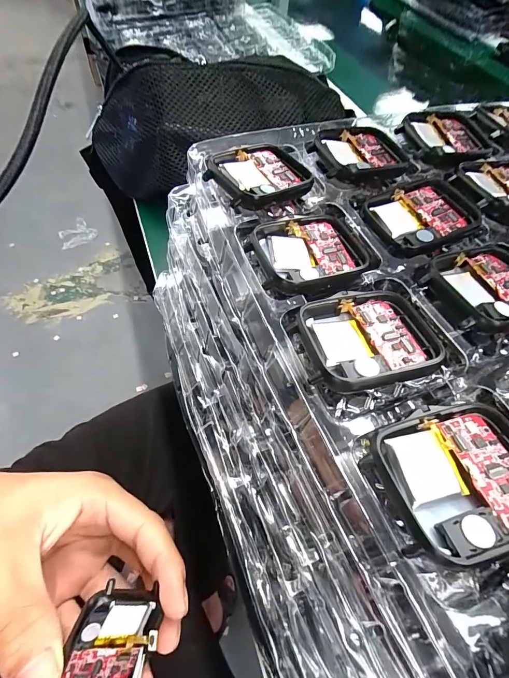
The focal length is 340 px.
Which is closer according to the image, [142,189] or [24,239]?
[142,189]

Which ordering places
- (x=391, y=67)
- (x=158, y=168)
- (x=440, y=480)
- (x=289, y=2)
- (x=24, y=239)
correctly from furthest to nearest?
(x=289, y=2) → (x=24, y=239) → (x=391, y=67) → (x=158, y=168) → (x=440, y=480)

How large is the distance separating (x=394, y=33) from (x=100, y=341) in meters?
1.226

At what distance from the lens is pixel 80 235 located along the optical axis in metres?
1.294

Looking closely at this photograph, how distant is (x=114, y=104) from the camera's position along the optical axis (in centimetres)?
33.6

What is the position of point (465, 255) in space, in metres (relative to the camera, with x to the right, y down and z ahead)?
(0.087, -0.034, 0.141)

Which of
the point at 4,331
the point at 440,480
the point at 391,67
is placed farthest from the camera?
the point at 4,331

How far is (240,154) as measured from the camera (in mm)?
171

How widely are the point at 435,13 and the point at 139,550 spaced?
1.105 m

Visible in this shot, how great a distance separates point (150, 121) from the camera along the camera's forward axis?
31.1cm

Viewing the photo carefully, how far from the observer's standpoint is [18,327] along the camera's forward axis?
42.37 inches

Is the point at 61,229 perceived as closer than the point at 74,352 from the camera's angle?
No

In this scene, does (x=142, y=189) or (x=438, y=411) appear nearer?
(x=438, y=411)

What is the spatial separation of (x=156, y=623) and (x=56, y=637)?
0.041m

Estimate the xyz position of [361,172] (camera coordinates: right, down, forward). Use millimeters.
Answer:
(53, -82, 170)

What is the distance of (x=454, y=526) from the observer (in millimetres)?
86

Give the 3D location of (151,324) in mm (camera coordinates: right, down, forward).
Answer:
(-333, -48, 1104)

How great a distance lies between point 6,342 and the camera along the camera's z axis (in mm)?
1051

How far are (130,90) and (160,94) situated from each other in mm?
34

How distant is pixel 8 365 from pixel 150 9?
953 mm

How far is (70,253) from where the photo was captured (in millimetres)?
1276

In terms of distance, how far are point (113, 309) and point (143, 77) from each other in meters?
0.923

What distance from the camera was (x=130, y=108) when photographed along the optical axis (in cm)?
32.5
